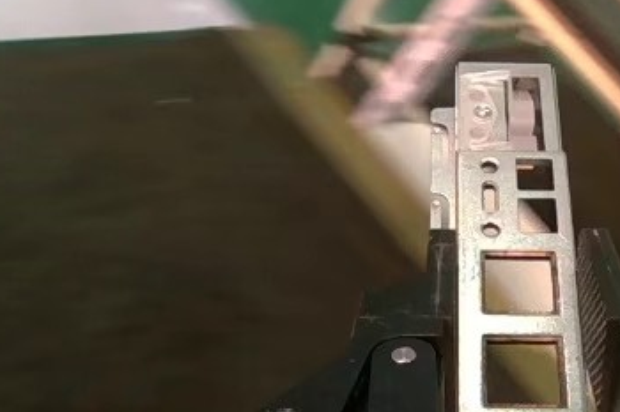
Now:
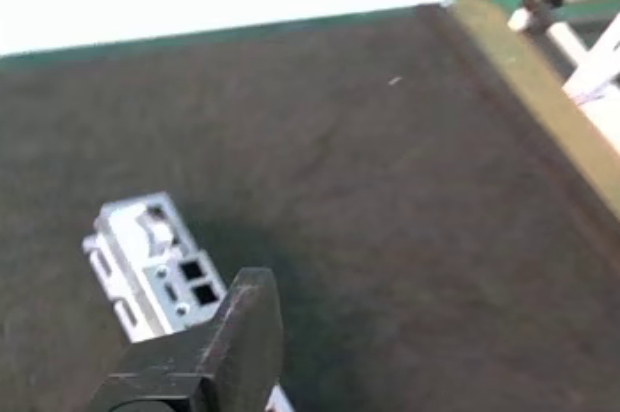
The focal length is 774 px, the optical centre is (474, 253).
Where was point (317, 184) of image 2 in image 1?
[82, 202]
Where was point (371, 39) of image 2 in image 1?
[147, 60]
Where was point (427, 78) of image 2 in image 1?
[208, 100]
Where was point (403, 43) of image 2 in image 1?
[182, 64]
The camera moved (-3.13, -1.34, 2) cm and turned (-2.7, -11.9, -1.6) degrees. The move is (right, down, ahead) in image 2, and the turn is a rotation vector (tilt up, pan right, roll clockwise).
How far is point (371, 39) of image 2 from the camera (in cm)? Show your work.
Match in image 1: (147, 60)
Lens distortion: small
Corrected for the turn = (147, 60) rotated by (2.7, 11.9, 1.6) degrees = (326, 27)
Shift in x = 326 - 371 = -45 px
Pixels from centre = 326 - 474 = -148 px
Depth = (focal length * move right - pixels from centre * move ahead) / shift = (774 * (-3.13) - (-148) * 2) / (-45) = (-2422.62 - (-296)) / (-45) = -2126.62 / (-45) = 47.3 cm
